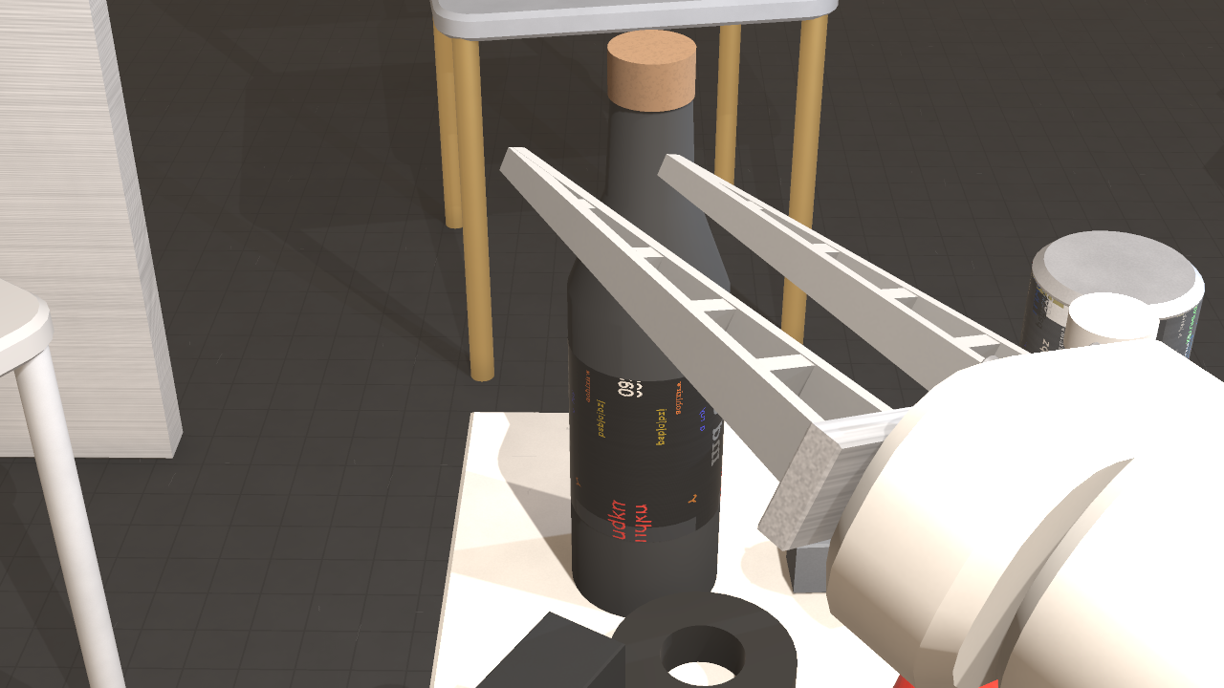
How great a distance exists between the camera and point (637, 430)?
23.57 inches

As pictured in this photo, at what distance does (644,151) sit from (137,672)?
1.14m

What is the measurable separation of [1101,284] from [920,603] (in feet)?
1.45

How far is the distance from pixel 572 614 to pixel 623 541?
4.4 cm

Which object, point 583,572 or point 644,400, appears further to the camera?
point 583,572

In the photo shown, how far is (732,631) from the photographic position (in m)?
0.62

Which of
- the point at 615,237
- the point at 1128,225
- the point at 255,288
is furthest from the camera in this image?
the point at 1128,225

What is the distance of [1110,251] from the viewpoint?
2.136 feet

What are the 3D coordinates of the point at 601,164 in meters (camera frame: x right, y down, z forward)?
(-0.015, -0.266, 2.415)

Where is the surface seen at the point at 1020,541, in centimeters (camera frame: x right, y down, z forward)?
(5.3, 2.6, 21.3)

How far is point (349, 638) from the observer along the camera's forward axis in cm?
156.9

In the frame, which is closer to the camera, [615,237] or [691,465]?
[615,237]

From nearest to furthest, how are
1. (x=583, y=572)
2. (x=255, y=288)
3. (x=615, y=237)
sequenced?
(x=615, y=237) < (x=583, y=572) < (x=255, y=288)

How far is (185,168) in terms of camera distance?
2.40m

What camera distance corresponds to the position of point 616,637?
24.14 inches

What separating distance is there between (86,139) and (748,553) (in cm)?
111.2

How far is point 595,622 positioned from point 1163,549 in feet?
1.47

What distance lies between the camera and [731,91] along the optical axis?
2207 mm

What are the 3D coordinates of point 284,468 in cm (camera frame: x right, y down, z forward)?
(-36.1, 13.7, 179.5)

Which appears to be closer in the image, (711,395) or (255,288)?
(711,395)

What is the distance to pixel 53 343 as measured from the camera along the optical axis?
172.4 centimetres

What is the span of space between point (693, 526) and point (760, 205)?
329 millimetres

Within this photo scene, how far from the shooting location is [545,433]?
0.76m
